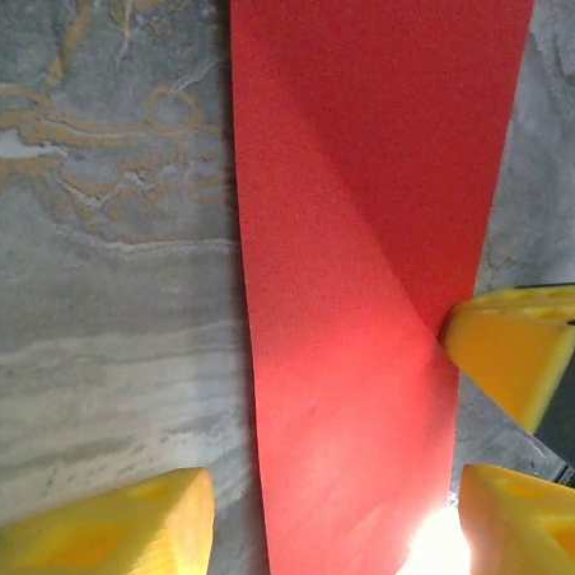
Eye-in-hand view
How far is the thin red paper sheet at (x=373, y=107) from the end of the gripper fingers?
around 80 mm
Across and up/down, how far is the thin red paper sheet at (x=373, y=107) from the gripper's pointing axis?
right by 8 mm, then up by 64 mm
